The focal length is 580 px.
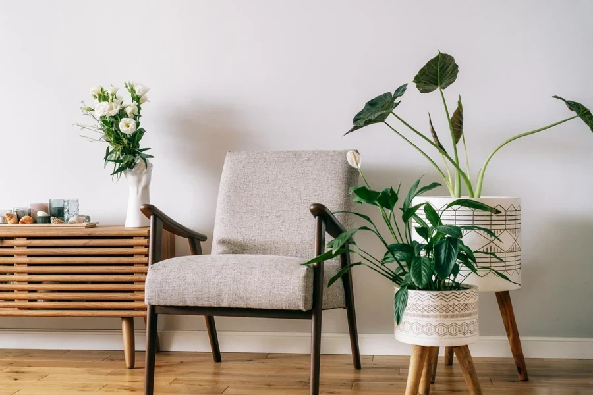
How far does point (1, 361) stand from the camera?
2.50 m

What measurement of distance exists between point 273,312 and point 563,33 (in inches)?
67.9

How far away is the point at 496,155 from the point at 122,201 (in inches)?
67.4

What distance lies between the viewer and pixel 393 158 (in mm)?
2551

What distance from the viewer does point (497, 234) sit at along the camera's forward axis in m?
1.99

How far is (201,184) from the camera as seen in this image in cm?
268

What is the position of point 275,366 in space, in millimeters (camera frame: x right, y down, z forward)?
(-88, 696, 2377)

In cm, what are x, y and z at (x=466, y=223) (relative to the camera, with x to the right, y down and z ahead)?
(58, 9, 197)

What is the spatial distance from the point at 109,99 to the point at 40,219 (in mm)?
595

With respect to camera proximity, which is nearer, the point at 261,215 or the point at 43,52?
the point at 261,215

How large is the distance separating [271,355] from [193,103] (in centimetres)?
120

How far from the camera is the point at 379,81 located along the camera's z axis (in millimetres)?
2561

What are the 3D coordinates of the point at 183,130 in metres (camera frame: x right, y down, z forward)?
(-0.53, -0.31, 2.70)

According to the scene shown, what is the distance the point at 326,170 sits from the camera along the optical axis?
2316 millimetres

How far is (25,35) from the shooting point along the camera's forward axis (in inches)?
109

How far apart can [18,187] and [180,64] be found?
988 mm

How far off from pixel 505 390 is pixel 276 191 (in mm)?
1127

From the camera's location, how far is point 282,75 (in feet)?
8.59

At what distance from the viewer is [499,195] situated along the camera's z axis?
8.20 feet

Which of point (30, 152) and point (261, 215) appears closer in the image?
point (261, 215)

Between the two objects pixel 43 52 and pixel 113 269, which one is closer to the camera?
pixel 113 269
